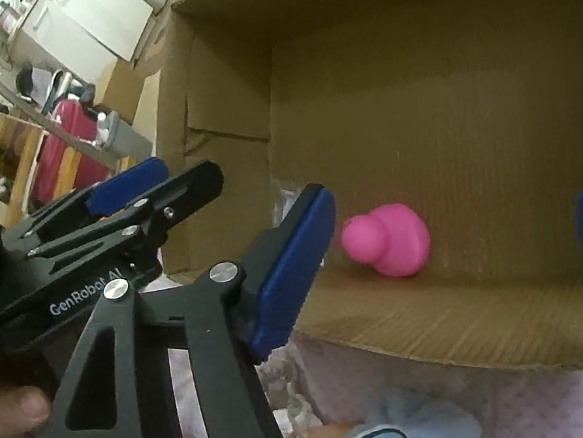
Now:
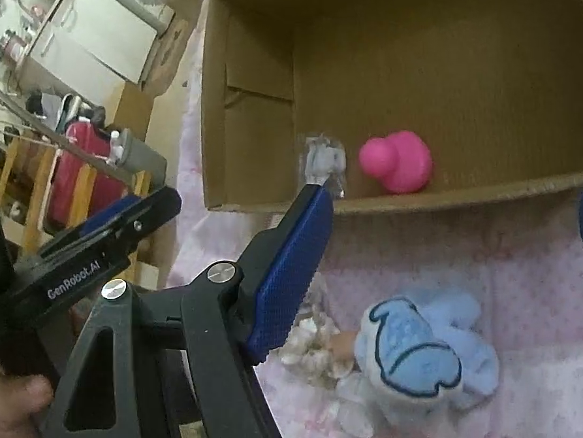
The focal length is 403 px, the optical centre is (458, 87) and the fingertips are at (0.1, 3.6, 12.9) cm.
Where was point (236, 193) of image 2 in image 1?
[199, 254]
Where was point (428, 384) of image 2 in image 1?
out of view
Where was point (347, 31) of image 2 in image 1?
[335, 61]
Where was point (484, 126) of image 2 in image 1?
[497, 208]
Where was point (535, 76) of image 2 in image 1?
[569, 153]
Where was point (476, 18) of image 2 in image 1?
[497, 65]
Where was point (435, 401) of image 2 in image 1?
out of view
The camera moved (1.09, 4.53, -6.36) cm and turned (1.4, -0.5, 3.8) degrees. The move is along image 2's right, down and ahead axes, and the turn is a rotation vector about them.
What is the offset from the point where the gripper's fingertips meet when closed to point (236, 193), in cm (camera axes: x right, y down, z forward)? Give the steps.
Match in image 1: (199, 254)
Lens distortion: too large to triangulate
Depth ~ 27.2 cm
Right of the camera ~ -17.4 cm
Down from the camera ~ 8.3 cm
Offset = (right, down, depth) - fingertips = (-17.4, 8.3, 27.2) - (0.1, 3.6, 12.9) = (-17.5, 4.7, 14.3) cm
Would closing now pinch that exact spot? no
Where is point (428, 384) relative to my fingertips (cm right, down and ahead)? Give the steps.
Match in image 1: out of view, so can't triangulate
Depth ~ 14.1 cm
Right of the camera ~ -1.3 cm
Down from the camera ~ 13.0 cm
Offset = (right, down, depth) - fingertips = (-1.3, 13.0, 14.1) - (0.1, 3.6, 12.9) = (-1.4, 9.4, 1.2) cm
Would closing now pinch that exact spot? no
